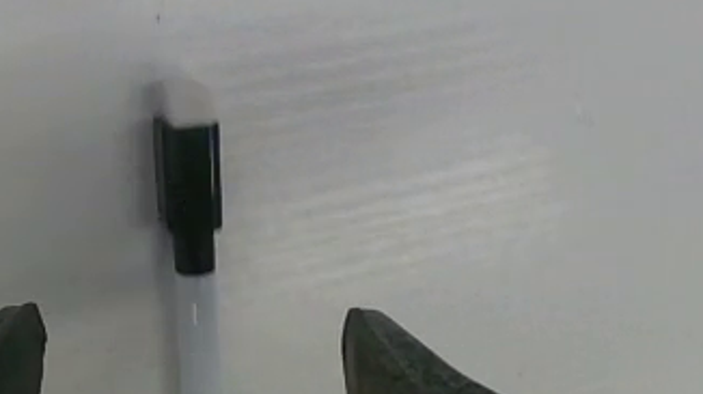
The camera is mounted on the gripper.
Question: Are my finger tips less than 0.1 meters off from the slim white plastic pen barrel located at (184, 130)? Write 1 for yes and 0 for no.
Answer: 1

